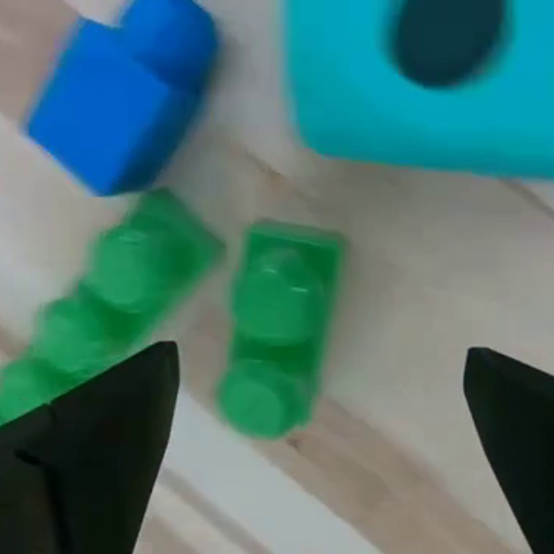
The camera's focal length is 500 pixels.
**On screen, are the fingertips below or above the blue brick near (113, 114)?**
Below

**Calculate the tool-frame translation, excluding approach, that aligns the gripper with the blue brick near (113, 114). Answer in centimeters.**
left by 5.5, up by 5.0

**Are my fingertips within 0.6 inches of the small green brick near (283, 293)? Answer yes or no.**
No

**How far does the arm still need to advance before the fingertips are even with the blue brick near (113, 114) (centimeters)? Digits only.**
4.8

